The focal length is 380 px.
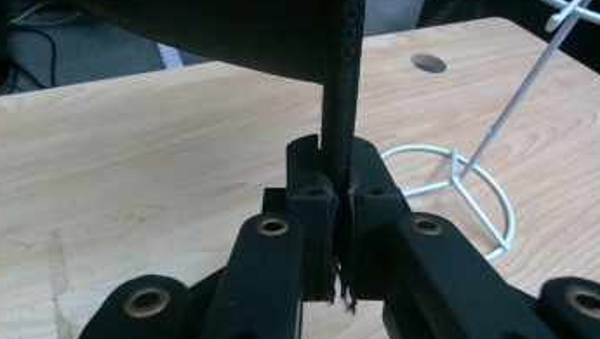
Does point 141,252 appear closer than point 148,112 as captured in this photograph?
Yes

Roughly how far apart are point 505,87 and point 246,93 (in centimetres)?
34.7

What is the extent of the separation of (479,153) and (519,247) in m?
0.095

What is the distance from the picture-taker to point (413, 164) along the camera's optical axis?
0.385 metres

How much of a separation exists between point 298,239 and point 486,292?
3.2cm

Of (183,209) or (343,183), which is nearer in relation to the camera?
(343,183)

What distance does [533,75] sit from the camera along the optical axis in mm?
255

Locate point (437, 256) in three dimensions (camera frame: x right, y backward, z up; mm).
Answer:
(24, -66, -15)

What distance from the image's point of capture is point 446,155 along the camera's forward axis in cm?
39.7

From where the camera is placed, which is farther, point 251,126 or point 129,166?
point 251,126

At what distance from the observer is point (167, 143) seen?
0.358m

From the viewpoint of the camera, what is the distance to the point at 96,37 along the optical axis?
147.8 cm

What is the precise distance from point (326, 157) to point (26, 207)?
0.307 m

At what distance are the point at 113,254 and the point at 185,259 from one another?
53 mm

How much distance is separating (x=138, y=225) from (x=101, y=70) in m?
1.273

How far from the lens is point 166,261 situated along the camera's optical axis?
28.2cm

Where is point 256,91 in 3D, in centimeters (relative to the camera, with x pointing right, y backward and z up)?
(-5.0, -42.9, 9.0)

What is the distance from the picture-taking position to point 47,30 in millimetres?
1469

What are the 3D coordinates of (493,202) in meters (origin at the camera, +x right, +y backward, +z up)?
(0.184, -0.364, -0.031)

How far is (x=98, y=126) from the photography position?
36.3cm

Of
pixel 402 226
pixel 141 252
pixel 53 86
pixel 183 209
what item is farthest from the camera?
pixel 53 86

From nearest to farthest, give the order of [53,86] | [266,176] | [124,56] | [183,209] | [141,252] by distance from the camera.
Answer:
[141,252], [183,209], [266,176], [53,86], [124,56]

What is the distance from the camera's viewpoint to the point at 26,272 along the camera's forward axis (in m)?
0.262
